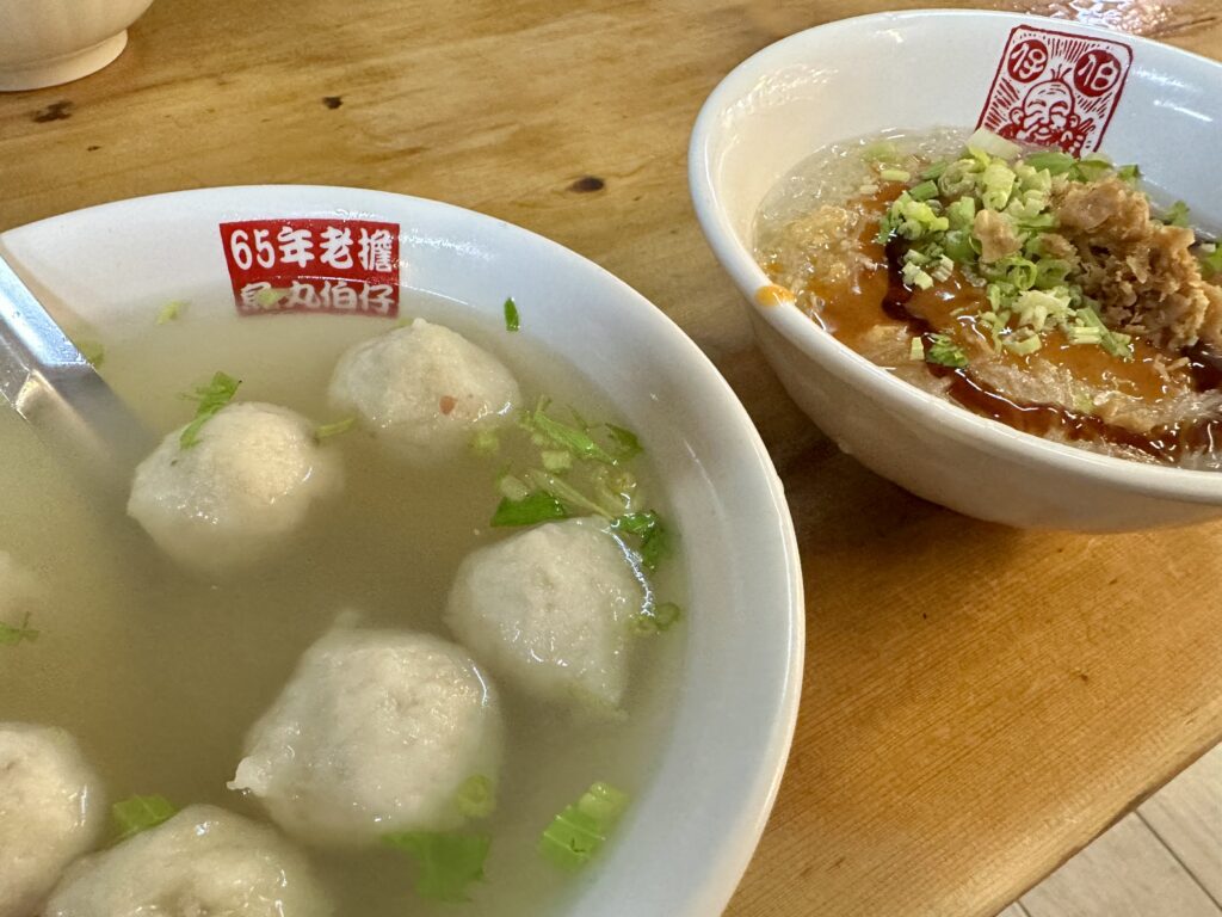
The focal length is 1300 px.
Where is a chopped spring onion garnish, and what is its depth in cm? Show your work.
Location: (444, 861)
Edge pixels: (383, 843), (482, 872)
Apparent size = √((482 - 383)² + (872 - 843)²) = 103 px
Physical size ≈ 1.5 cm
Distance from the camera = focal length × physical size / apparent size = 1300 × 1.5 / 103 = 18.9 cm
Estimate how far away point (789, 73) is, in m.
0.266
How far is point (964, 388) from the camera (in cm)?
23.4
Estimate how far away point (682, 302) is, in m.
0.274
